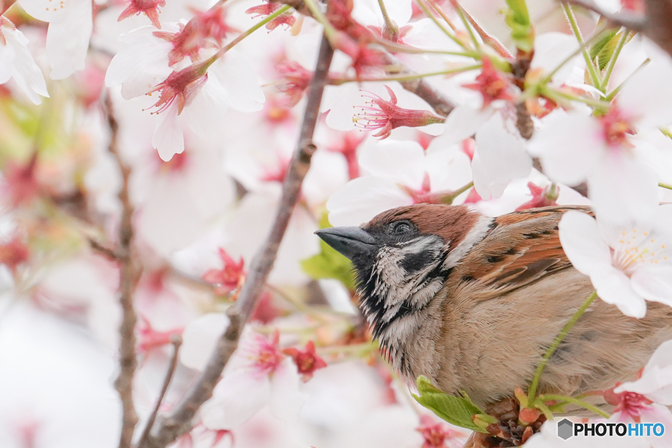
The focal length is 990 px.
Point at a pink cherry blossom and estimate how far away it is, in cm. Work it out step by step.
Position in the image: (254, 386)
Endpoints: (206, 427), (288, 357)
Apparent size = √((288 − 206)² + (427 − 357)²) = 108 px
Physical size ≈ 1.9 cm
Distance from the camera = focal length × physical size / apparent size = 990 × 1.9 / 108 = 17.4 cm
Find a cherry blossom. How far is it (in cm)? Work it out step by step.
Position in the image: (398, 180)
Endpoints: (327, 205), (466, 156)
Apparent size = √((466 − 327)² + (205 − 156)²) = 147 px
Physical size ≈ 2.7 cm
Distance from the camera = focal length × physical size / apparent size = 990 × 2.7 / 147 = 18.2 cm
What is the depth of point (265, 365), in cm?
17.9
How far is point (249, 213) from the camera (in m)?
0.223
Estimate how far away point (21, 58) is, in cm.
15.4
